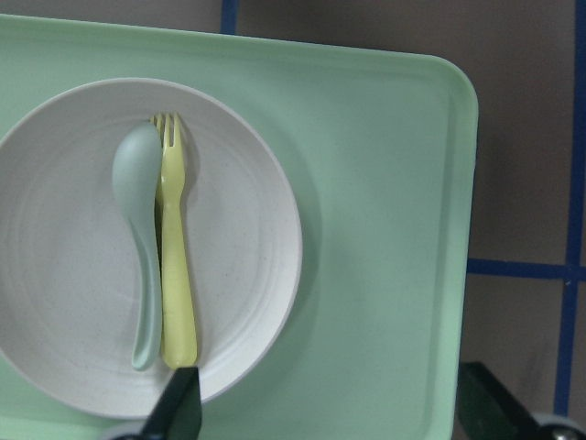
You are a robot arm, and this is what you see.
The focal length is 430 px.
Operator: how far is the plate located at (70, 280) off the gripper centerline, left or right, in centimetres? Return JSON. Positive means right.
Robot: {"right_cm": -16.1}
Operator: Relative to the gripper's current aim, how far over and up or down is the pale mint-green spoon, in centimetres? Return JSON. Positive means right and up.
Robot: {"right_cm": -11.1, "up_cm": 8.9}
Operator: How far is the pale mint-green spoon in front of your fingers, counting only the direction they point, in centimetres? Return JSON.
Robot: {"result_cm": 11.6}
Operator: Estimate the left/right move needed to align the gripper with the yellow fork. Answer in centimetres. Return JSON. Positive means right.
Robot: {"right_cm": -8.6}
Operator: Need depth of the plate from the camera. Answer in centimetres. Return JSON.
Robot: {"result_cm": 28.0}
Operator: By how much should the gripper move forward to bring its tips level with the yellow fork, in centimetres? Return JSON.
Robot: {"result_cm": 10.7}
